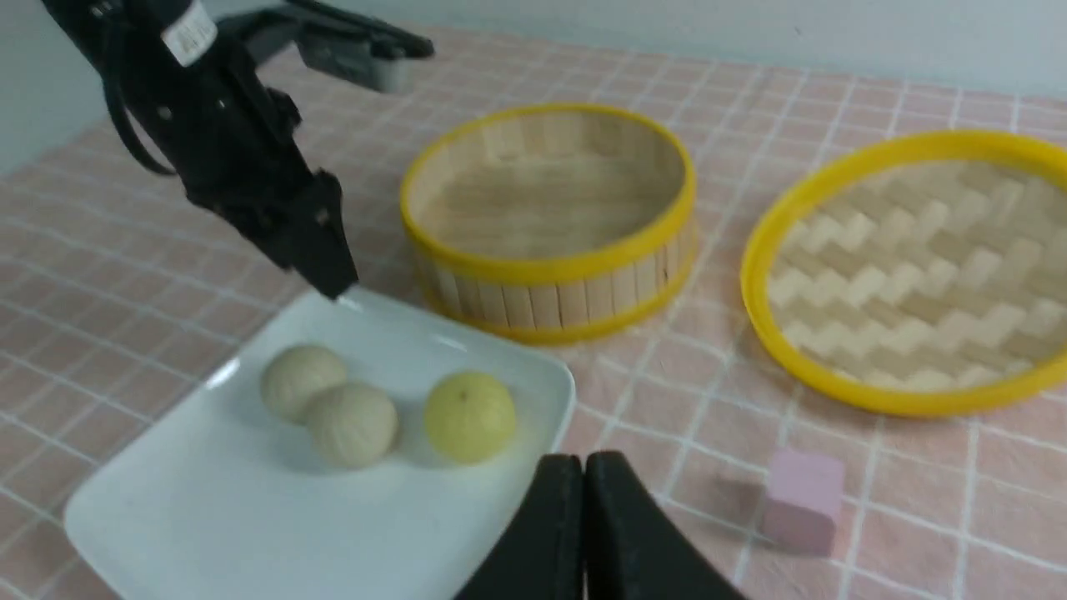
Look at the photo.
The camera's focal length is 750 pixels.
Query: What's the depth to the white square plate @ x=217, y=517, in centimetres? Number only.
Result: 45.2
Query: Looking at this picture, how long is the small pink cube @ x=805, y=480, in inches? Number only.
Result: 2.0
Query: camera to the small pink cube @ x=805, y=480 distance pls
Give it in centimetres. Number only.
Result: 38.5
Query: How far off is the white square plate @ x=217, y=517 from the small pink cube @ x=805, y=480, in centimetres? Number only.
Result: 33.6
